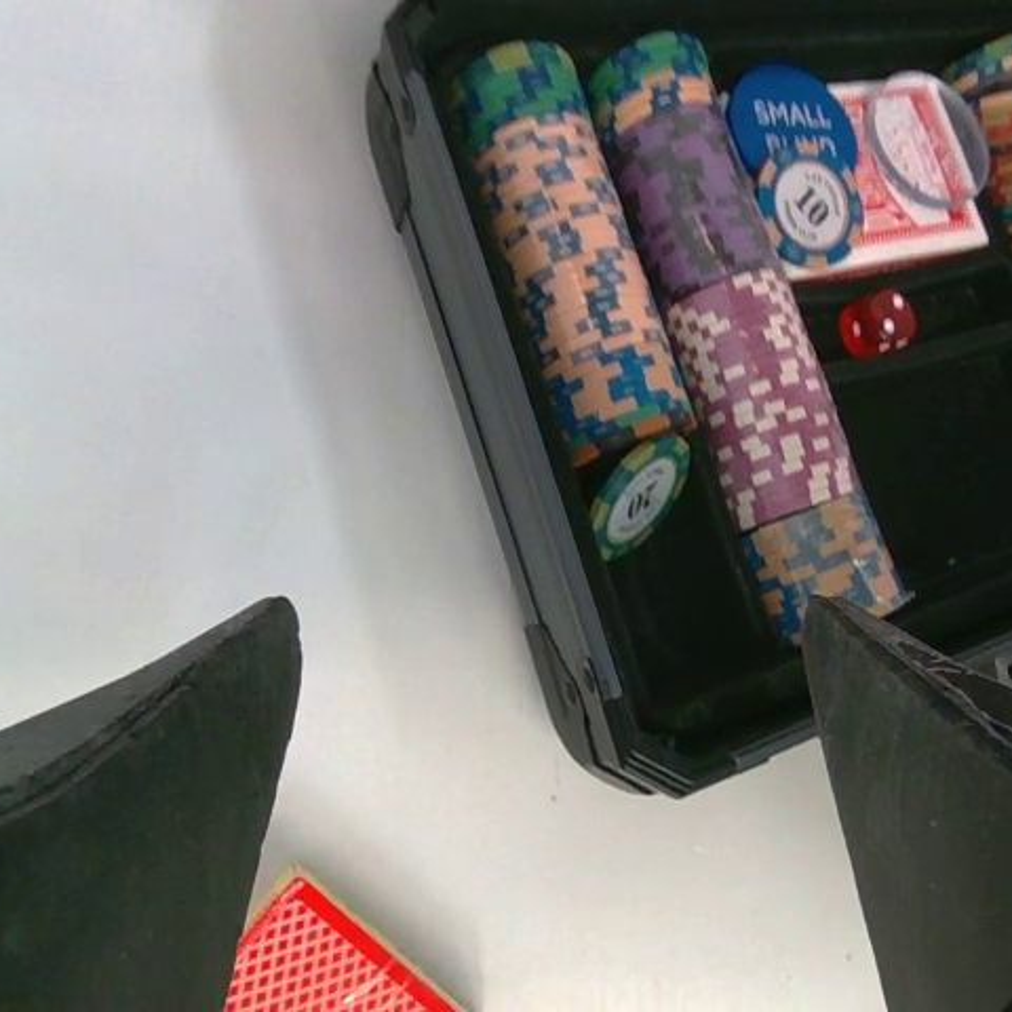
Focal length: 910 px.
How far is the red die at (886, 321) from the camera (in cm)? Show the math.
Actual span: about 2.4 cm
Endpoints: (842, 336), (914, 312)
Span in the image = sqrt((914 - 842)^2 + (336 - 312)^2) = 76 px
Depth = focal length * actual span / span in the image = 910 * 2.4 / 76 = 28.7 cm
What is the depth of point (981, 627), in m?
0.261
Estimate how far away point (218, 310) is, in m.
0.246
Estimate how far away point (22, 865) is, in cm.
7.3
